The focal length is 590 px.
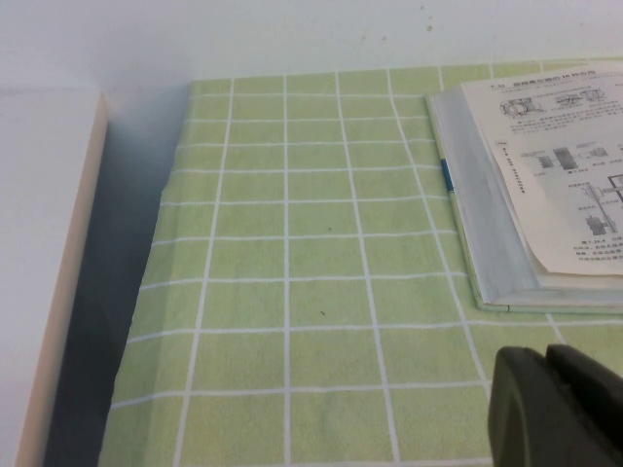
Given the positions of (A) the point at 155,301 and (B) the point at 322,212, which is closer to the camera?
(A) the point at 155,301

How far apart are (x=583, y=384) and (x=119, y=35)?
0.529 m

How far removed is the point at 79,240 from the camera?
0.403 metres

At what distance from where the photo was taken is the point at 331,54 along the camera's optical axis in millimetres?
572

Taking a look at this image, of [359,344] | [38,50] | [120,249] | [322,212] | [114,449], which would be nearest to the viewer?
[114,449]

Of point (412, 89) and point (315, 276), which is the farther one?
point (412, 89)

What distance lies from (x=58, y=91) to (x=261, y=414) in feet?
1.370

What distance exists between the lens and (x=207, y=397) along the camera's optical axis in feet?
0.952

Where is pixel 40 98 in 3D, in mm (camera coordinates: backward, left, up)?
(-553, 250, 133)

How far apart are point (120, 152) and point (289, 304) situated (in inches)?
13.77

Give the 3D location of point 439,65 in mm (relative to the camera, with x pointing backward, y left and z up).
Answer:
(-594, -131, 177)

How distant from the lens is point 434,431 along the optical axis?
27.4cm

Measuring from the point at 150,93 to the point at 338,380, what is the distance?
388mm

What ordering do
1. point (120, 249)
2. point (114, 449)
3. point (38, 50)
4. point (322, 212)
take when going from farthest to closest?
point (120, 249) → point (38, 50) → point (322, 212) → point (114, 449)

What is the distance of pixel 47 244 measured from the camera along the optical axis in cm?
38.8

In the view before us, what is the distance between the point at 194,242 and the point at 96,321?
33.4cm

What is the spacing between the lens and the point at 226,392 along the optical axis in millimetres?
292

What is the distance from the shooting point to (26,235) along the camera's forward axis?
0.395 metres

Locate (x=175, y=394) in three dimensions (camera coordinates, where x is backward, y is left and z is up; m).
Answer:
(-0.291, 0.066, -0.076)

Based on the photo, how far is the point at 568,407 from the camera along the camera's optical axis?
8.6cm

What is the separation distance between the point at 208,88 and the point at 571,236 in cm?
35.7

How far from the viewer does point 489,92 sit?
520 millimetres

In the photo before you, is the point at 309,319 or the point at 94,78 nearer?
the point at 309,319
